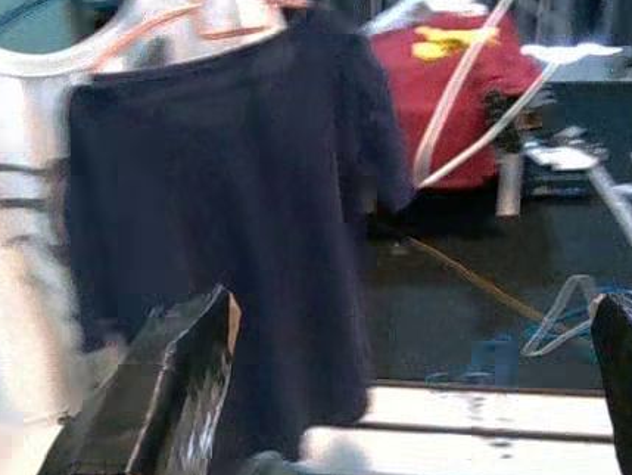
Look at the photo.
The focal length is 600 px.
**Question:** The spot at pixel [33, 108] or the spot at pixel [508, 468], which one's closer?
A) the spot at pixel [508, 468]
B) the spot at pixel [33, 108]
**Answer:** B

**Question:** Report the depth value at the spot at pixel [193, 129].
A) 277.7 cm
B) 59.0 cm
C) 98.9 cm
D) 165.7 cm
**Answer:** B

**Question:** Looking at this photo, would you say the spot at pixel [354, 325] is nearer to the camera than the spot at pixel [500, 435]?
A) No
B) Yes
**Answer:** B

